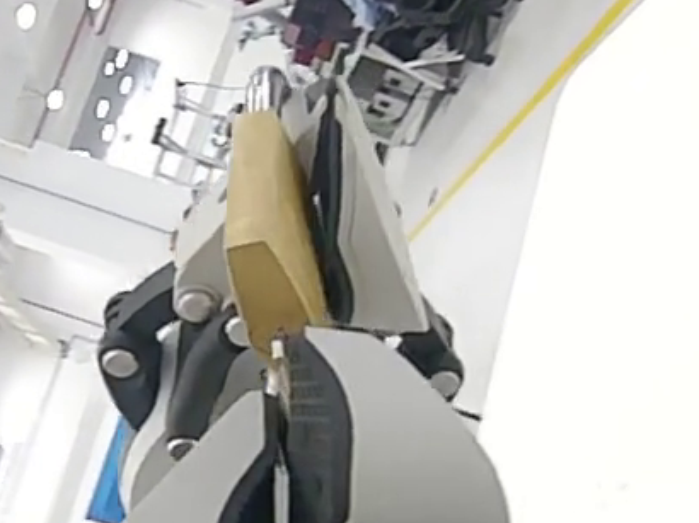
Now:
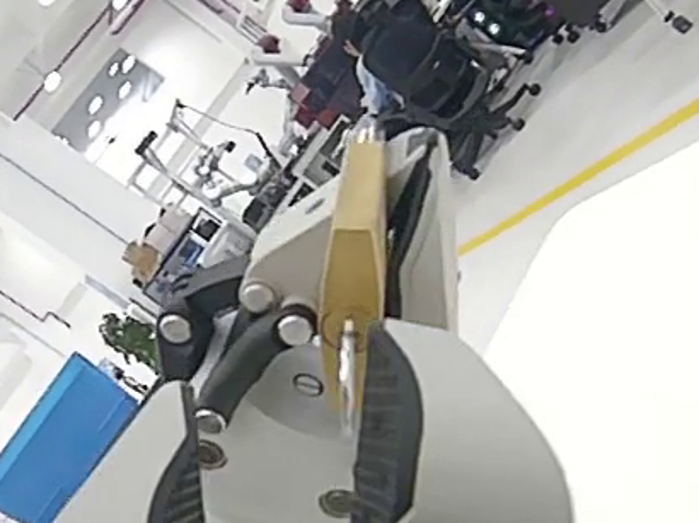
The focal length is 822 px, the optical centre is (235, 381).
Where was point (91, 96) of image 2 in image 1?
[95, 101]
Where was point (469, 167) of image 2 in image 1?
[482, 54]
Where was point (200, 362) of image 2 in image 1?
[156, 389]
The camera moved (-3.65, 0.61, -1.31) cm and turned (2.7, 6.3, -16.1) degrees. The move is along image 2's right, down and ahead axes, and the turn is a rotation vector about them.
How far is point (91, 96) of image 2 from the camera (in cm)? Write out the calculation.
Match in image 1: (95, 101)
Lens distortion: small
With the camera's turn undone = (95, 101) rotated by (-2.7, -6.3, 16.1) degrees = (83, 98)
Disparity in x = 83 - 91 = -8 px, too small to triangulate
Depth by eye: about 618.6 cm
